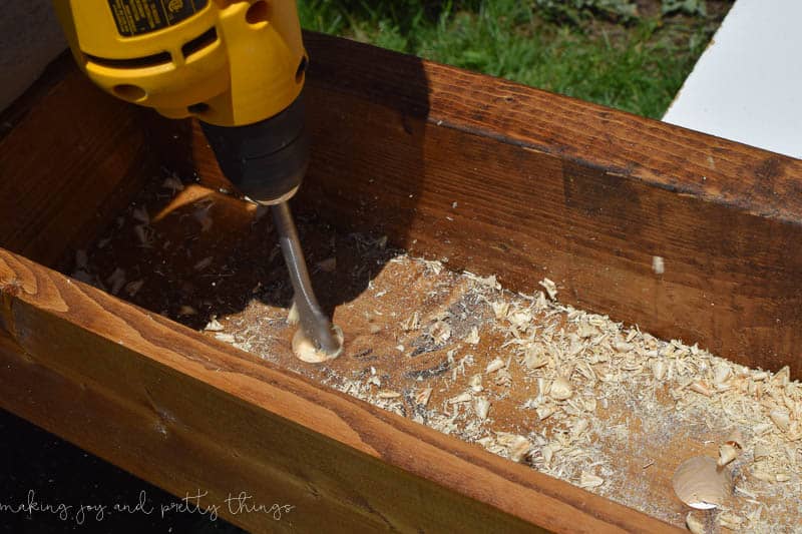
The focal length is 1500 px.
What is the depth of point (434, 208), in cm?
82.5
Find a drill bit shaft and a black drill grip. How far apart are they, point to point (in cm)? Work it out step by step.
Drill bit shaft: pixel (303, 283), depth ≈ 79.7 cm
Black drill grip: pixel (264, 153), depth ≈ 70.8 cm
Offset in the image plane ≈ 6.3 cm
Depth offset = 79.7 − 70.8 = 8.9 cm
Straight-line distance = √(offset in the image plane² + depth offset²) = √(6.3² + 8.9²) = 10.9 cm
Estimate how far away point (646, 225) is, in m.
0.761
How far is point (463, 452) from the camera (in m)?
0.625
